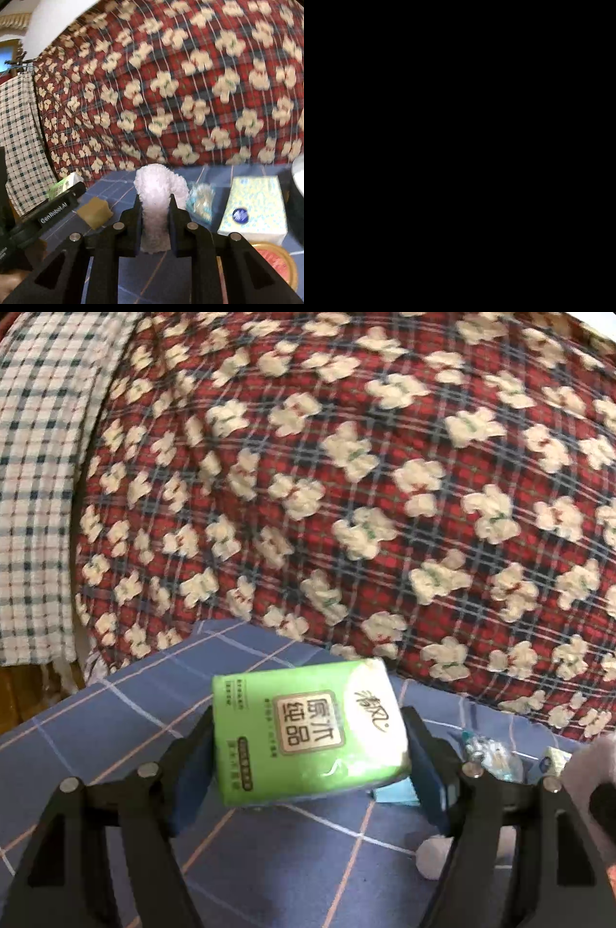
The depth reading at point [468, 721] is 33.2 cm.
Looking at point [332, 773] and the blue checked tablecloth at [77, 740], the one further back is the blue checked tablecloth at [77, 740].
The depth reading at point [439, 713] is 34.2 cm.
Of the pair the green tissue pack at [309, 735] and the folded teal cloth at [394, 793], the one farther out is the folded teal cloth.
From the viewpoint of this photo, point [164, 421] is 45.1 cm away.
